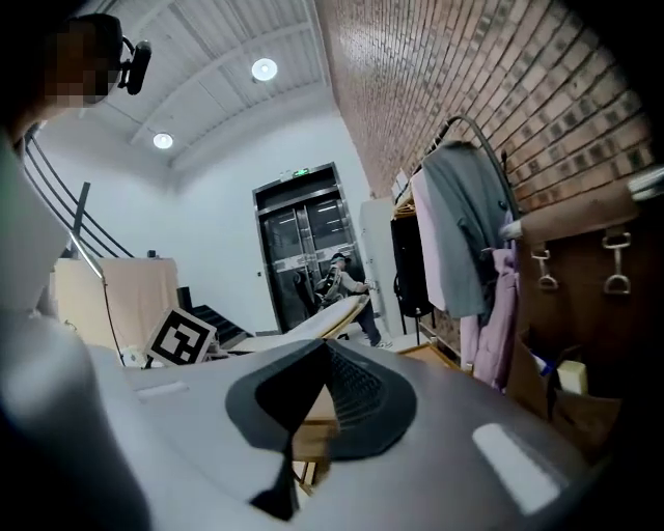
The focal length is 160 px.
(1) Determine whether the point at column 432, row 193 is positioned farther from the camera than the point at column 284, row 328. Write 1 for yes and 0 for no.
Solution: 0
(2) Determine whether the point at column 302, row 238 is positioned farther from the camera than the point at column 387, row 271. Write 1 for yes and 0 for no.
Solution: 1
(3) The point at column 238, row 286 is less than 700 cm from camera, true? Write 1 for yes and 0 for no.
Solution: 1
